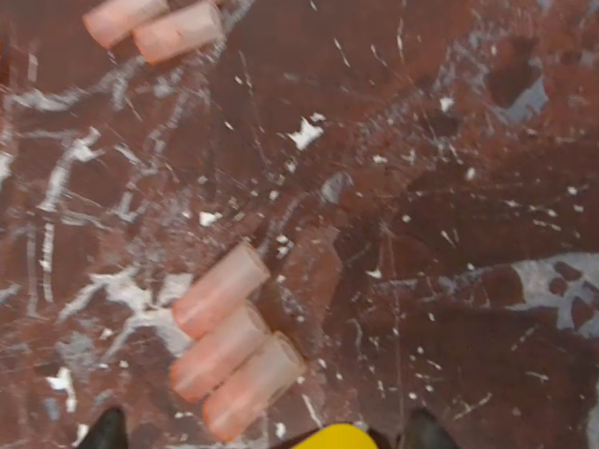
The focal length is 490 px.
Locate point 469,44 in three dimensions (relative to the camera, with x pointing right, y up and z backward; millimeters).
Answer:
(61, 62, -176)

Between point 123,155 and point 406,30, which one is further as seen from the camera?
point 123,155

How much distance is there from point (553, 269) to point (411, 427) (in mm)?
91

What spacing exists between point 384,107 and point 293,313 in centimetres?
7.8

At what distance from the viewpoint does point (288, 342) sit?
0.597 feet

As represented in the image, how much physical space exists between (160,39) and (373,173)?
0.340 feet

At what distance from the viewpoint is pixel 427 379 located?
6.72 inches

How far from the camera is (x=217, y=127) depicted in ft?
0.655

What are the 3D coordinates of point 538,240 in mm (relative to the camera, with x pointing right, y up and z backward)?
(75, -3, -166)

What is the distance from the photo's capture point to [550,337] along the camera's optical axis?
0.534 feet

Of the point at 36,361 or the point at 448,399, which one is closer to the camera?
the point at 448,399

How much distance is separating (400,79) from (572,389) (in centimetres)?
10.6

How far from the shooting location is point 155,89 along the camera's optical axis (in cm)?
21.0

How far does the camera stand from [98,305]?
206 millimetres

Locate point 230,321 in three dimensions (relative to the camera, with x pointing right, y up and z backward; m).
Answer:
(-0.025, -0.031, -0.177)

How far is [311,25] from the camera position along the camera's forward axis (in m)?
0.193

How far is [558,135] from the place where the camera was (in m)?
0.167

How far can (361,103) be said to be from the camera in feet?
0.607

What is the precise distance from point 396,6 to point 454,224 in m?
0.081

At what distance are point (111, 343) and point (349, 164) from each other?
0.117m
